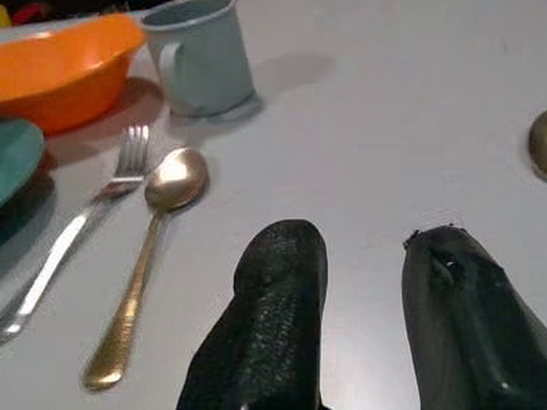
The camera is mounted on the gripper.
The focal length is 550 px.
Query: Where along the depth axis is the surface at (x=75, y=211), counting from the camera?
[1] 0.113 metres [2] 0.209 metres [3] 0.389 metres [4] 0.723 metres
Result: 3
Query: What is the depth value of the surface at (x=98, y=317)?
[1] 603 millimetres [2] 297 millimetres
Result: 2
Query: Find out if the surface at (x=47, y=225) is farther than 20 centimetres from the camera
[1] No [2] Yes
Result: 2
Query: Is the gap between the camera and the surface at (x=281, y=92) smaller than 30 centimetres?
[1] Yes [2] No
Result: 2
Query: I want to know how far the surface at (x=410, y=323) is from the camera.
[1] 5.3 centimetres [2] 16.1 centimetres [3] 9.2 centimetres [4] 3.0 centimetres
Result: 3
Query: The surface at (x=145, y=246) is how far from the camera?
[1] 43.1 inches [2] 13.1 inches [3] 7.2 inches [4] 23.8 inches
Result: 2
